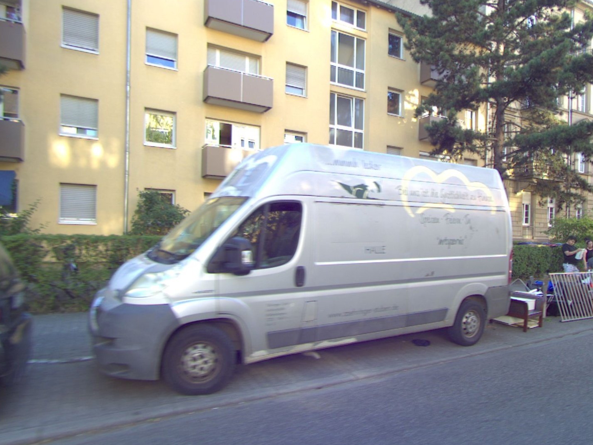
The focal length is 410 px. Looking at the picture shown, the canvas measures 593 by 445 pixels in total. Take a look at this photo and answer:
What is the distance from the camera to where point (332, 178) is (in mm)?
4889

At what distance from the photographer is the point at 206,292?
13.6 feet

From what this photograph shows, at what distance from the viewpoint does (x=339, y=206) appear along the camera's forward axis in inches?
192

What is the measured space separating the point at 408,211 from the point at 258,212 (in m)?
2.16

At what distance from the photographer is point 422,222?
549 centimetres

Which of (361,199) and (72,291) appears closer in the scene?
(361,199)

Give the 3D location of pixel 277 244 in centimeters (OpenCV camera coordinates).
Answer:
(-21, 25, 474)

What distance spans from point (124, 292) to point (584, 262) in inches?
444

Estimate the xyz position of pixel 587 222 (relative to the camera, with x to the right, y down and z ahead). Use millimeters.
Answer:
(13797, 16, 18430)

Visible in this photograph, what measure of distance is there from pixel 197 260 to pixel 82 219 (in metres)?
11.8

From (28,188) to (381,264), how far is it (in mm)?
12810

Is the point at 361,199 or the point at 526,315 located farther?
the point at 526,315

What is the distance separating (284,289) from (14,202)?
40.8 feet

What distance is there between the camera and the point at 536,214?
82.5 feet

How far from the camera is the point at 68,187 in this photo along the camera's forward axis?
14.3 metres

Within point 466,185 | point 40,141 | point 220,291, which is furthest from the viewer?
point 40,141

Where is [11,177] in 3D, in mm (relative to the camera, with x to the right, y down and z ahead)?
(-8787, -1329, 13536)

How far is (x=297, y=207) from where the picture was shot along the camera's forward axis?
4.60 meters

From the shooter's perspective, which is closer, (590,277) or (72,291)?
(72,291)

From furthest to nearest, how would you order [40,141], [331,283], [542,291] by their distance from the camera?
[40,141]
[542,291]
[331,283]

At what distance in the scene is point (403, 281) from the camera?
5269 mm

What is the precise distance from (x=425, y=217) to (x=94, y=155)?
491 inches

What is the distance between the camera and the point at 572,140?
48.1 ft
